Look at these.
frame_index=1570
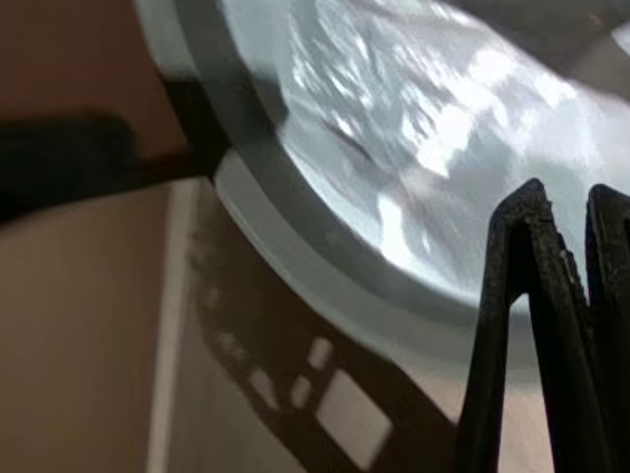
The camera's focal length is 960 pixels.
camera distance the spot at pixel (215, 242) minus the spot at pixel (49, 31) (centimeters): 22.4
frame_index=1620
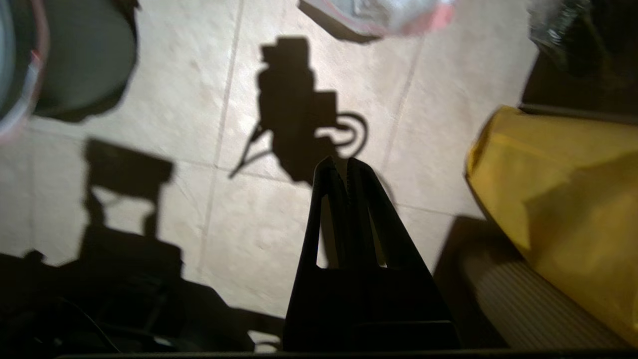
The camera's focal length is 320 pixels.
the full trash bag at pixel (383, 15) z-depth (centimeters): 34.6
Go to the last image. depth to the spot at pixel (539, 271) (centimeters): 52.2
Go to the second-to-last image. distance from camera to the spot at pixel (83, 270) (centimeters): 94.9
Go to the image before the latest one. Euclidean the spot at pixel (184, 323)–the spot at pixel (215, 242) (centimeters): 12.6
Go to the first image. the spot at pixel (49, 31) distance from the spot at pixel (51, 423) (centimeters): 47.2
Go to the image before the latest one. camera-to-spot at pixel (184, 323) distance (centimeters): 100.6
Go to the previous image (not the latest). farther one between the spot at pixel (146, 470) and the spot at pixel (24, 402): spot at pixel (146, 470)
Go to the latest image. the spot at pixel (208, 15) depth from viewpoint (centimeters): 51.2
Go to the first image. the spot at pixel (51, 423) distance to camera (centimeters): 102.6
